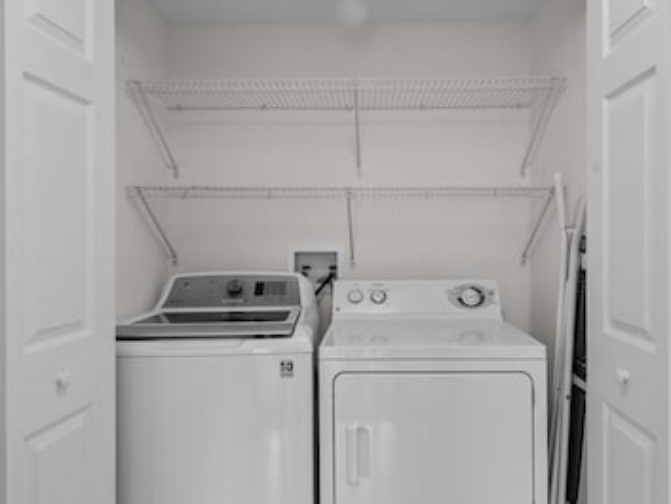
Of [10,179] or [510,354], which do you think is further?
[510,354]

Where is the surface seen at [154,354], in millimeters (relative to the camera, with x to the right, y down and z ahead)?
(-535, 307, 1835)

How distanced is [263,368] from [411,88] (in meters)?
1.41

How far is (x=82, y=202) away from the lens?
1584mm

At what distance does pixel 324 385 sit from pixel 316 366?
0.49 ft

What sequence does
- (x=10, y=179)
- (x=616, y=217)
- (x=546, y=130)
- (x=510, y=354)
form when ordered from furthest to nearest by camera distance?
1. (x=546, y=130)
2. (x=510, y=354)
3. (x=616, y=217)
4. (x=10, y=179)

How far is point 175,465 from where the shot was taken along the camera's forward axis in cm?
184

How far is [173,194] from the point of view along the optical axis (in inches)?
102

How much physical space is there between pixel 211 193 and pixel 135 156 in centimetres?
37

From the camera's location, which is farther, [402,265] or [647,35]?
[402,265]

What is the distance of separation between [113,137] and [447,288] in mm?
1432

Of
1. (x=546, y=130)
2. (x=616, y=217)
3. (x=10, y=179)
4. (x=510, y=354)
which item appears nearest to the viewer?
(x=10, y=179)

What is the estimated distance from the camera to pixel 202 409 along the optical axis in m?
1.83

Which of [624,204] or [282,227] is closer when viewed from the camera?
[624,204]

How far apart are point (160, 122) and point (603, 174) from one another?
184cm

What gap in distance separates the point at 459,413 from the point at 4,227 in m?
1.29

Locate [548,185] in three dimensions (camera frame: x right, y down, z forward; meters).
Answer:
(0.88, -0.27, 2.46)

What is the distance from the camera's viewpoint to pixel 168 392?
1.84 m

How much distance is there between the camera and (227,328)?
6.38 feet

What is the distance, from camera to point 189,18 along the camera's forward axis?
2752mm

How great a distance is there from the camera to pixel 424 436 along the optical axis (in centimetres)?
181

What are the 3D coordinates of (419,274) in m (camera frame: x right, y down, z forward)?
(0.38, 0.10, 2.75)

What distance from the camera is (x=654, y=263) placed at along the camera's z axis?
129 centimetres
